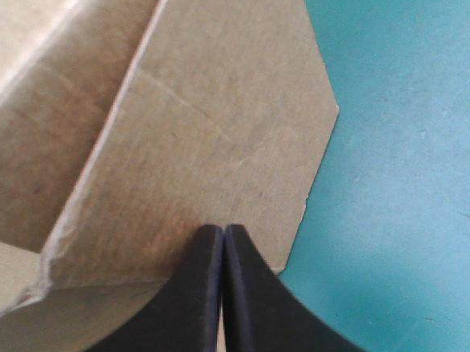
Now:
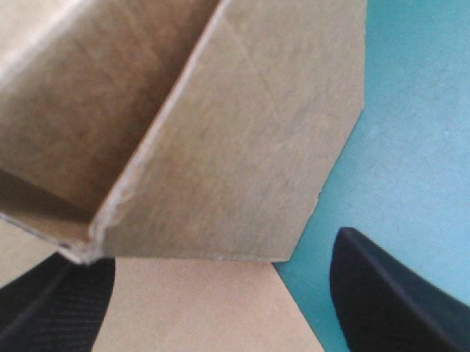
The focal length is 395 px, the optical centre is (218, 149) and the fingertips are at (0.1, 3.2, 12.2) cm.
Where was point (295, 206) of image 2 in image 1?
[277, 215]
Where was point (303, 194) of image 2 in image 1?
[284, 202]
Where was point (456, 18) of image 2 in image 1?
[416, 24]
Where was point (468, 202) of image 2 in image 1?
[453, 199]
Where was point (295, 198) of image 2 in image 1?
[275, 207]
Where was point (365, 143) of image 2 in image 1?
[346, 154]
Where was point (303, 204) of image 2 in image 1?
[286, 211]
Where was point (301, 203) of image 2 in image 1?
[284, 211]
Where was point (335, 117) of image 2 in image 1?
[304, 126]
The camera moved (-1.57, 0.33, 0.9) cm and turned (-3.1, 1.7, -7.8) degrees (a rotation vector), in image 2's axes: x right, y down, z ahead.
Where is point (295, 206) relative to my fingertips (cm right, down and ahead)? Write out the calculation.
In image 1: (277, 215)
Lens distortion: small
Corrected for the turn = (277, 215) rotated by (3.1, -1.7, 7.8) degrees = (257, 200)
Shift in x = 257 - 295 = -38 px
Pixels from centre = 257 - 218 = 39 px
Depth = (focal length * move right - pixels from centre * move ahead) / shift = (395 * (-1.57) - 39 * 0.9) / (-38) = (-620.15 - 35.1) / (-38) = -655.25 / (-38) = 17.2 cm
Right of the camera = (x - centre x) * depth / focal length = (295 - 218) * 17.2 / 395 = 3.4 cm
Down from the camera = (y - centre y) * depth / focal length = (206 - 149) * 17.2 / 395 = 2.5 cm
From the fingertips = (right, down, depth) - fingertips = (3.4, 2.5, 17.2) - (0.1, 3.2, 12.2) = (3.3, -0.7, 5.0) cm
If I closed now, would that point be between the fingertips? no
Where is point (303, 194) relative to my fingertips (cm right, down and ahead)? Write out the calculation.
In image 1: (284, 202)
Lens distortion: small
Corrected for the turn = (284, 202) rotated by (3.1, -1.7, 7.8) degrees = (265, 188)
Shift in x = 265 - 303 = -38 px
Pixels from centre = 265 - 218 = 47 px
Depth = (focal length * move right - pixels from centre * move ahead) / shift = (395 * (-1.57) - 47 * 0.9) / (-38) = (-620.15 - 42.3) / (-38) = -662.45 / (-38) = 17.4 cm
Right of the camera = (x - centre x) * depth / focal length = (303 - 218) * 17.4 / 395 = 3.7 cm
Down from the camera = (y - centre y) * depth / focal length = (194 - 149) * 17.4 / 395 = 2.0 cm
From the fingertips = (right, down, depth) - fingertips = (3.7, 2.0, 17.4) - (0.1, 3.2, 12.2) = (3.6, -1.2, 5.2) cm
If I closed now, would that point be between the fingertips? no
